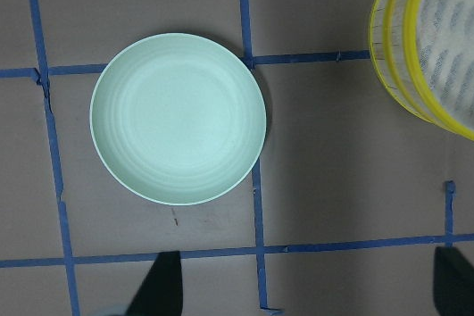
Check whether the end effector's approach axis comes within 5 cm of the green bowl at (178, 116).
nope
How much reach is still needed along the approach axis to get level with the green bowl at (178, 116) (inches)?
Still 13.3 in.
